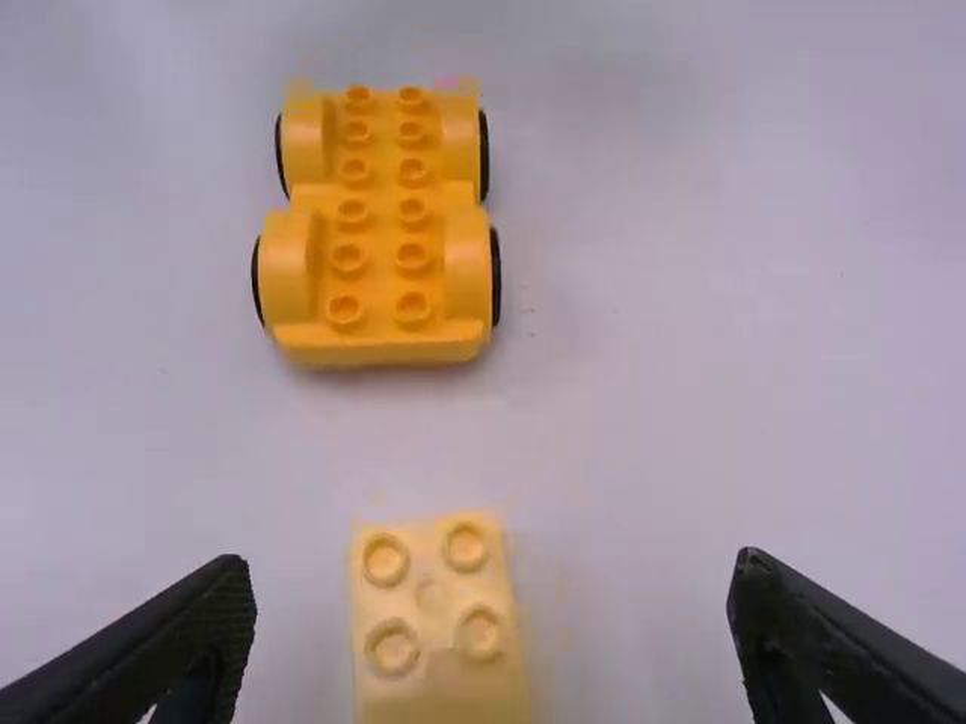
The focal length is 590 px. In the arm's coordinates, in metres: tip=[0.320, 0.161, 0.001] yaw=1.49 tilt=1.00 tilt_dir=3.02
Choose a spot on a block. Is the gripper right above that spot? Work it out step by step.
Block: at (436, 626)
Where the gripper would land: (483, 608)
Error right in the picture ≈ -0.009 m
Error up in the picture ≈ -0.003 m
Picture right, in the arm's axes = (cos(yaw), sin(yaw)) = (cos(1.49), sin(1.49)) = (0.081, 0.997)
Picture up, in the arm's axes = (-sin(yaw), cos(yaw)) = (-0.997, 0.081)
Move = error right · picture right + error up · picture up = -0.009 · (0.081, 0.997) + (-0.003) · (-0.997, 0.081) = (0.002, -0.009) m
Goal = tip + move = (0.320, 0.161) + (0.002, -0.009) = (0.322, 0.152) m
Length of the move = √(0.002² + (-0.009)²) = 0.009 m
Lined up (within 0.02 m)? 0.009 < 0.02, so yes
